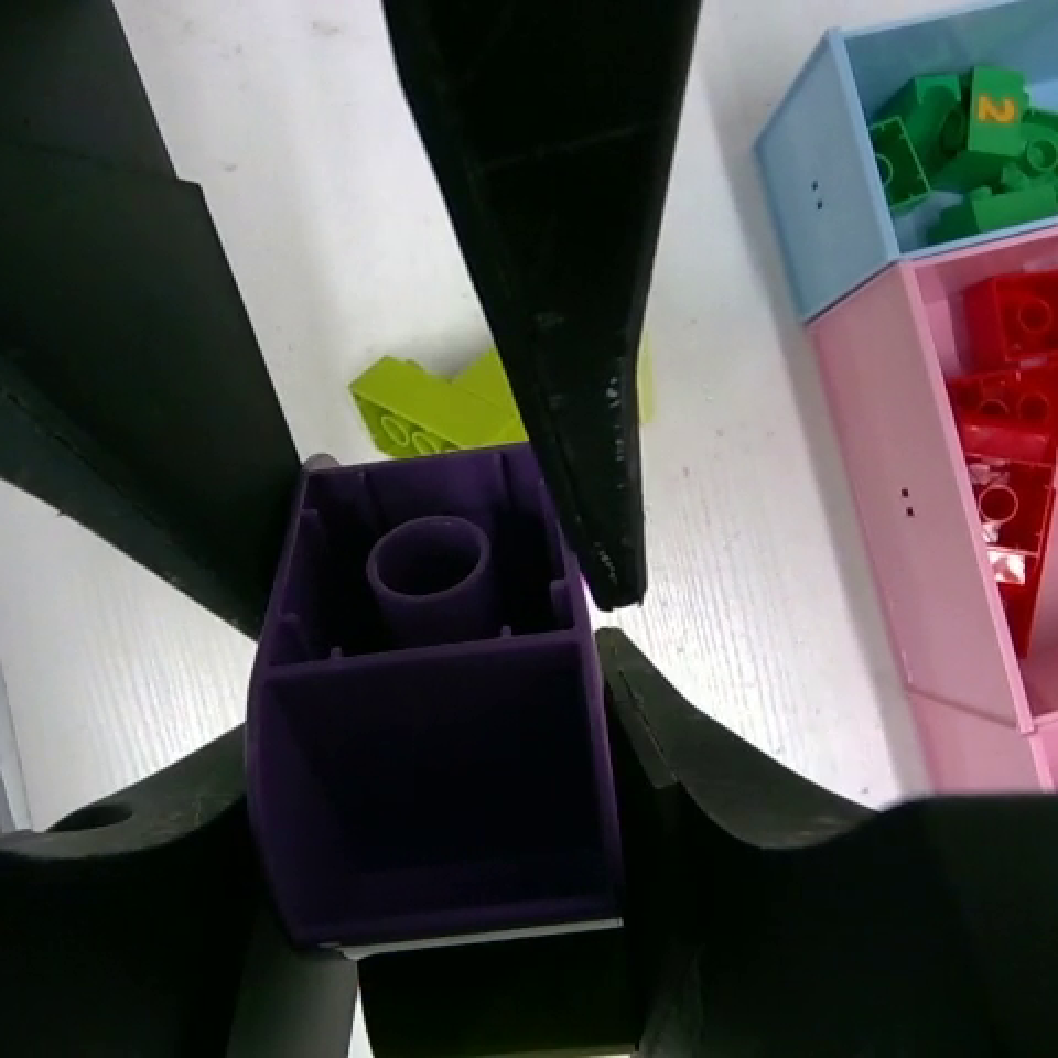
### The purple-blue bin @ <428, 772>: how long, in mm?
54

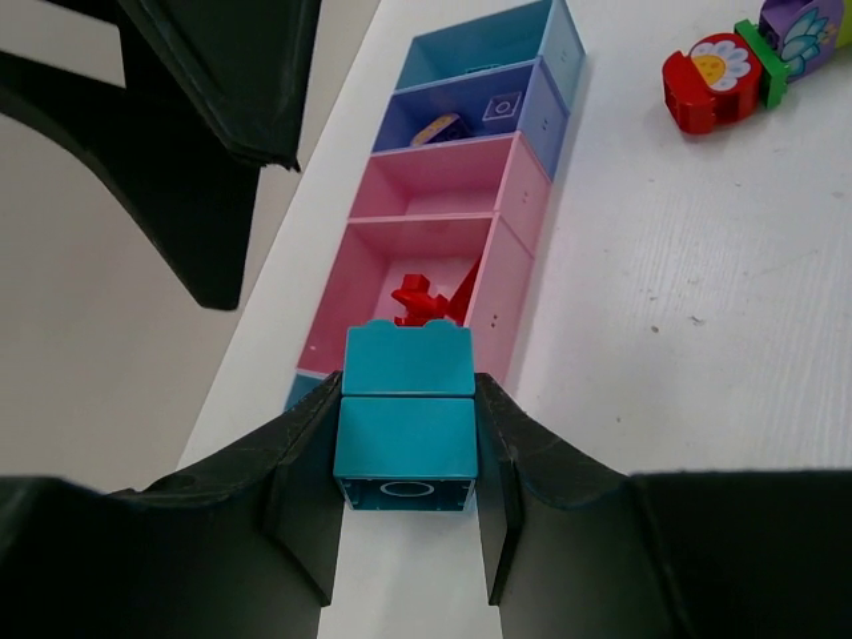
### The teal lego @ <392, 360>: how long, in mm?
31

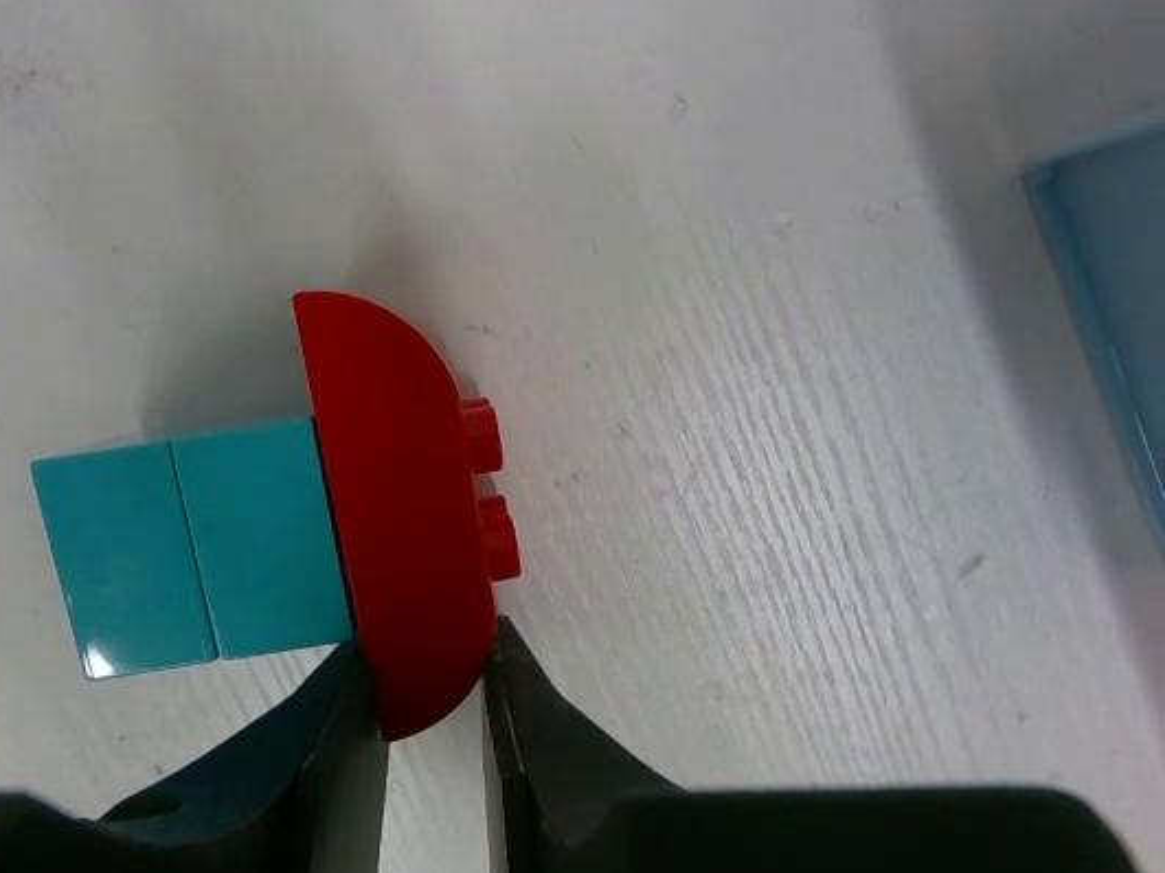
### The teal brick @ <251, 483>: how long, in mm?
32

